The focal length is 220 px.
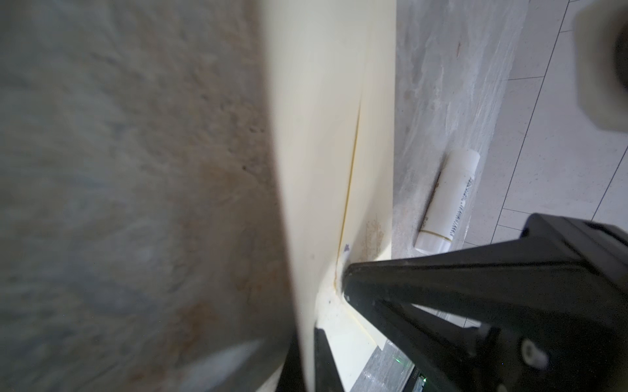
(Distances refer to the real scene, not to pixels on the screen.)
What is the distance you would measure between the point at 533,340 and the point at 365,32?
0.338 ft

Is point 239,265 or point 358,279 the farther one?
point 358,279

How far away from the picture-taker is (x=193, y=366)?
0.060m

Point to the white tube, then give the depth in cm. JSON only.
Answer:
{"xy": [448, 200], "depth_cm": 18.4}

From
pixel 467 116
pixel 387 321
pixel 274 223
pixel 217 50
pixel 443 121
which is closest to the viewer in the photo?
pixel 217 50

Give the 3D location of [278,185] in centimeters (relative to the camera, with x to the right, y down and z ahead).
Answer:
(-0.7, -0.6, 6.4)

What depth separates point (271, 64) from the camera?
0.176ft

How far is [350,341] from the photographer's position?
0.132 metres

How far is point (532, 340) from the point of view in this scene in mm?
62

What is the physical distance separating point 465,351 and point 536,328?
4.5 cm

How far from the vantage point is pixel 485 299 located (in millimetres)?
68

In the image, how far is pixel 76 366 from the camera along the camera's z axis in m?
0.042

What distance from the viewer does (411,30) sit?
0.102m

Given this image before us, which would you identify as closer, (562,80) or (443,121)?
(443,121)

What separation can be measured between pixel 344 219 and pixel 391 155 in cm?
4.7

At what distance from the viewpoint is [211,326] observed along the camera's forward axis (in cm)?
6.1

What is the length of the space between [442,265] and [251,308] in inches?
2.90

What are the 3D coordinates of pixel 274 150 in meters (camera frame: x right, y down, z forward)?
(-0.008, -0.015, 0.060)
